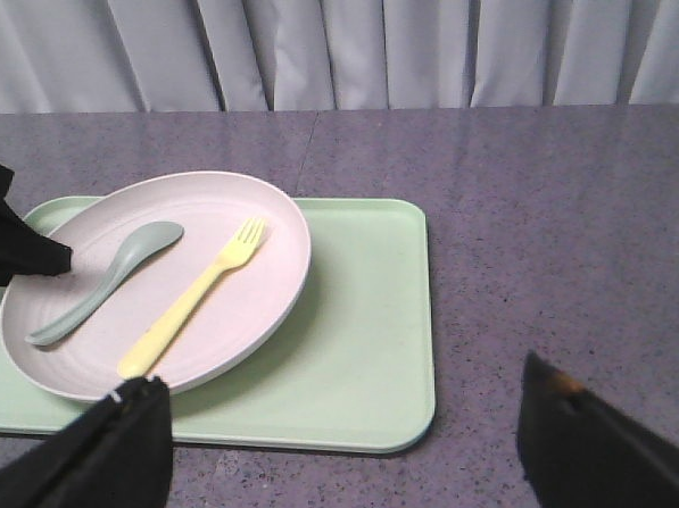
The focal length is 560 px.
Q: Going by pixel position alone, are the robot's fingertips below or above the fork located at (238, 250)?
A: Below.
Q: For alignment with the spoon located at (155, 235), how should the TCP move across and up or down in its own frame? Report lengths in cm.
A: 16.0 centimeters to the left, 8.4 centimeters down.
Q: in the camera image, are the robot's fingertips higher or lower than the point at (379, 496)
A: Higher.
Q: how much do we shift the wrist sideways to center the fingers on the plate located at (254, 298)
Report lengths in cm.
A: 6.4 centimeters to the left.
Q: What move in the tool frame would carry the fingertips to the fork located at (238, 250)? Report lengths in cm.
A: 8.5 centimeters to the left, 9.1 centimeters down, 35.7 centimeters forward.
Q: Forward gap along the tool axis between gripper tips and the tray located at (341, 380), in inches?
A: About 8.8 inches.
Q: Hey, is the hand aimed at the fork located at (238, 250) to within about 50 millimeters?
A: No.
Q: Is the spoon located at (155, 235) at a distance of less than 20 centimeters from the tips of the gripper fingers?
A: No.
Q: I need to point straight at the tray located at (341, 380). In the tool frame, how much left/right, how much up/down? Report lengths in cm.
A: 0.3 centimeters to the right, 13.5 centimeters down.
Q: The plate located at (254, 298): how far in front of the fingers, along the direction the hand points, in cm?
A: About 30.1 centimeters.
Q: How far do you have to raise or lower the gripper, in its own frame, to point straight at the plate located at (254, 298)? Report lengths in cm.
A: 11.1 centimeters down.
